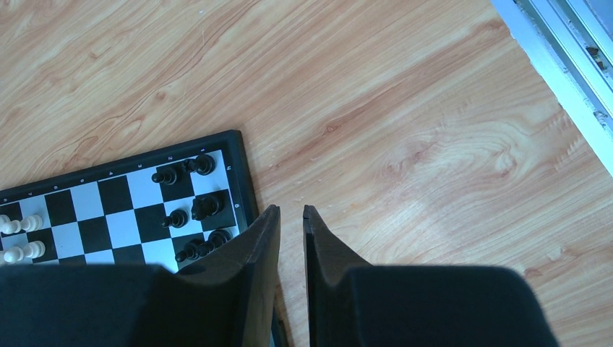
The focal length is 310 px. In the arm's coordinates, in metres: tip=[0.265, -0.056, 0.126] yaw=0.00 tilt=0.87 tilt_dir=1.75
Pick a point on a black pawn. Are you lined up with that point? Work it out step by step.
Black pawn: at (165, 177)
Going straight down, the gripper lands at: (325, 193)
Offset right in the picture ≈ -0.130 m
Offset up in the picture ≈ 0.013 m
Picture right, in the arm's axes = (cos(yaw), sin(yaw)) = (cos(0.00), sin(0.00)) = (1.000, 0.000)
Picture up, in the arm's axes = (-sin(yaw), cos(yaw)) = (0.000, 1.000)
Move = offset right × picture right + offset up × picture up = -0.130 × (1.000, 0.000) + 0.013 × (0.000, 1.000) = (-0.130, 0.013) m
Target = tip + move = (0.265, -0.056) + (-0.130, 0.013) = (0.135, -0.043) m
Length of the move = √((-0.130)² + 0.013²) = 0.131 m
Lined up (within 0.02 m)? 0.131 ≥ 0.02, so no
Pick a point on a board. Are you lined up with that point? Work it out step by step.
Board: at (100, 205)
Going straight down, the gripper lands at: (325, 193)
Offset right in the picture ≈ -0.206 m
Offset up in the picture ≈ -0.014 m
Picture right, in the arm's axes = (cos(yaw), sin(yaw)) = (cos(0.00), sin(0.00)) = (1.000, 0.000)
Picture up, in the arm's axes = (-sin(yaw), cos(yaw)) = (0.000, 1.000)
Move = offset right × picture right + offset up × picture up = -0.206 × (1.000, 0.000) + (-0.014) × (0.000, 1.000) = (-0.206, -0.014) m
Target = tip + move = (0.265, -0.056) + (-0.206, -0.014) = (0.059, -0.070) m
Length of the move = √((-0.206)² + (-0.014)²) = 0.206 m
Lined up (within 0.02 m)? 0.206 ≥ 0.02, so no
